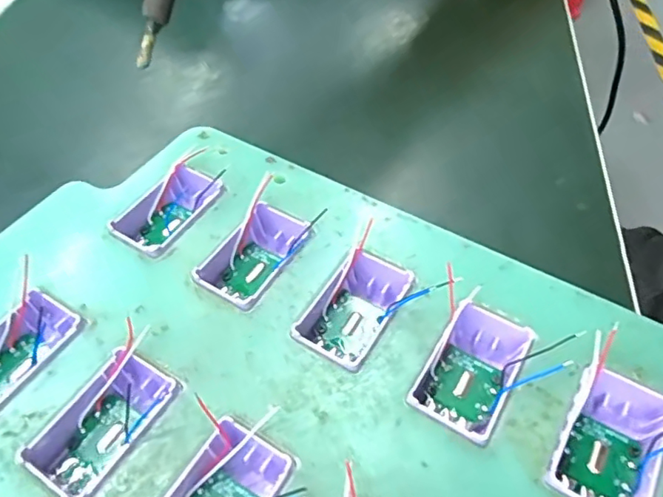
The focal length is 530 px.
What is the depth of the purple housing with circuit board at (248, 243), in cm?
15.2
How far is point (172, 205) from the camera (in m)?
0.155
